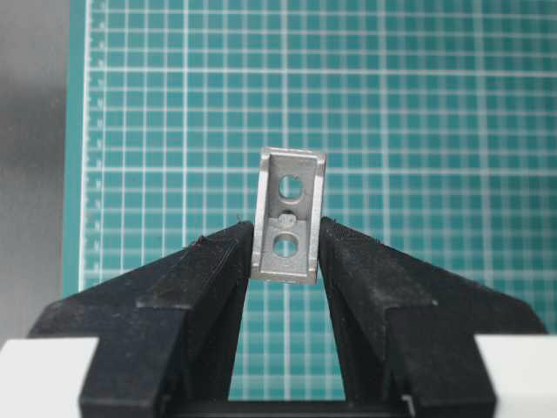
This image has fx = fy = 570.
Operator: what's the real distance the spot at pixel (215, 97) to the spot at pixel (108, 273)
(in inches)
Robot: approx 3.9 in
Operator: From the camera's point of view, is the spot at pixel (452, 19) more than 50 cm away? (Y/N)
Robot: N
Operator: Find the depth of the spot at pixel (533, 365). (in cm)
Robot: Roughly 6.8 cm from the viewpoint.
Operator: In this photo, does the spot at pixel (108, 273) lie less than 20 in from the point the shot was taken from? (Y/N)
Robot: Y
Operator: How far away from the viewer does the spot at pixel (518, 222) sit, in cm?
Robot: It's 27.3 cm away.
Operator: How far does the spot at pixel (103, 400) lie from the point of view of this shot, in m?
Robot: Its depth is about 0.063 m.
